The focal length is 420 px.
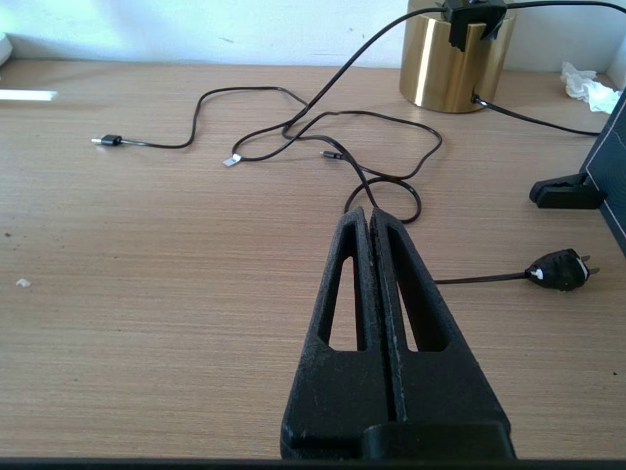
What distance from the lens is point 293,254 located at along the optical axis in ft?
1.196

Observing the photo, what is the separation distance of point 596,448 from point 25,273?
44.0 centimetres

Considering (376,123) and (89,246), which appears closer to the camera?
(89,246)

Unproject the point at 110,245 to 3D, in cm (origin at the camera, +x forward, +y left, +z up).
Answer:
(37.6, 17.6, -0.9)

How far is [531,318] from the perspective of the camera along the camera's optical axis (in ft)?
1.052

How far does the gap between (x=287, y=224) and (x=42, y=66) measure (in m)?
0.470

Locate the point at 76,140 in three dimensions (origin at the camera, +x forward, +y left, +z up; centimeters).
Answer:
(48.5, 26.6, 10.7)

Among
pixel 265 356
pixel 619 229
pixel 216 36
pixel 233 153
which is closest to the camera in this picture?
pixel 265 356

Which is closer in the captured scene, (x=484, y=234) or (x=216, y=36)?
(x=484, y=234)

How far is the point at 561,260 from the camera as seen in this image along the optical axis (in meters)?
0.341

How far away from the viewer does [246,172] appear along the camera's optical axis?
0.442 m

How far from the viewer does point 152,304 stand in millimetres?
331

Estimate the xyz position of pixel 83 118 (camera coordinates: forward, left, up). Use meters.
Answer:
(0.514, 0.274, 0.139)

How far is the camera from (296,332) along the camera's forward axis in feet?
1.020

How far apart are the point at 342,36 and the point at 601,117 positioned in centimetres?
35.2

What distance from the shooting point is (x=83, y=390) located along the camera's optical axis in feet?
0.929

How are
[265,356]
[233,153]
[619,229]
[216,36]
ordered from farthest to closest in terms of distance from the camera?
[216,36]
[233,153]
[619,229]
[265,356]

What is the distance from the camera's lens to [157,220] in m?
0.395

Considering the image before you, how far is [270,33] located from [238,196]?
0.944 ft

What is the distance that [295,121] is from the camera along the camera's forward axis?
0.503 meters

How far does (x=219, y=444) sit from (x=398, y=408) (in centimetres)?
22.1

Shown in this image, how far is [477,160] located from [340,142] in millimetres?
154

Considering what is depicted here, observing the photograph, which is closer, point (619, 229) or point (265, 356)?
point (265, 356)
